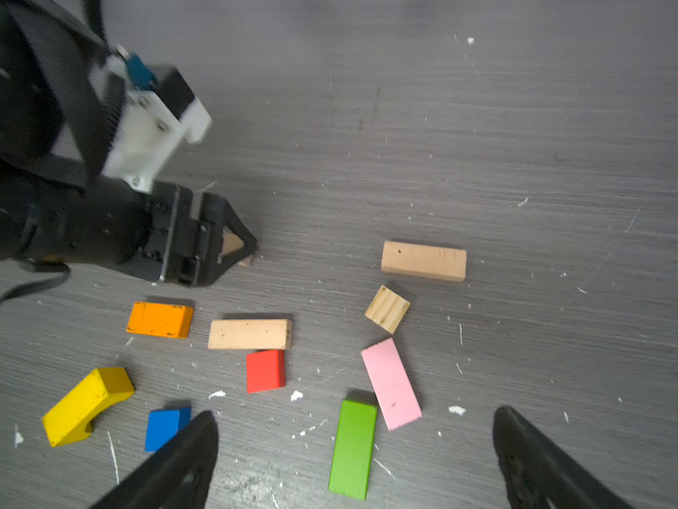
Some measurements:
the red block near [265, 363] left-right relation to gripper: left
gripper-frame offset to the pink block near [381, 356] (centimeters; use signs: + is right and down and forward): (2, 9, 11)
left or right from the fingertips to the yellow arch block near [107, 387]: left
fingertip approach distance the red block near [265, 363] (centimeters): 12
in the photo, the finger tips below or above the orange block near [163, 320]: below
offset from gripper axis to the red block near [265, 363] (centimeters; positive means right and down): (-8, 10)
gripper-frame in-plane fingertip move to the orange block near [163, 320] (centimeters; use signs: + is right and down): (-18, 9)
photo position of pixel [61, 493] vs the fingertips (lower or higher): lower
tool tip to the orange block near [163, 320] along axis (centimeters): 16
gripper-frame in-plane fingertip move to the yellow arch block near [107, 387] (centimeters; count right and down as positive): (-22, 12)
